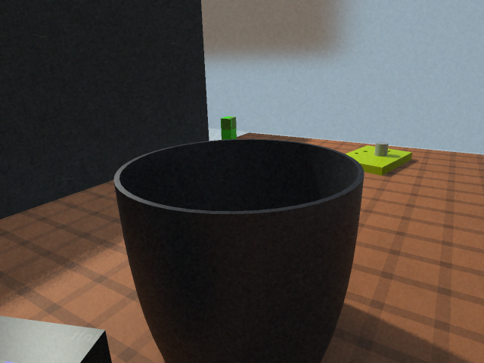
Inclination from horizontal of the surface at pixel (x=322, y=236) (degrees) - 89°
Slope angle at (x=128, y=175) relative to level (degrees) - 90°
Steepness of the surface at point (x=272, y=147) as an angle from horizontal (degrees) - 90°
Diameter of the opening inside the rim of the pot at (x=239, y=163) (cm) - 16.1 centimeters
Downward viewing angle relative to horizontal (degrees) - 19°
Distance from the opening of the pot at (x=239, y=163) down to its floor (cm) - 13.7 centimeters
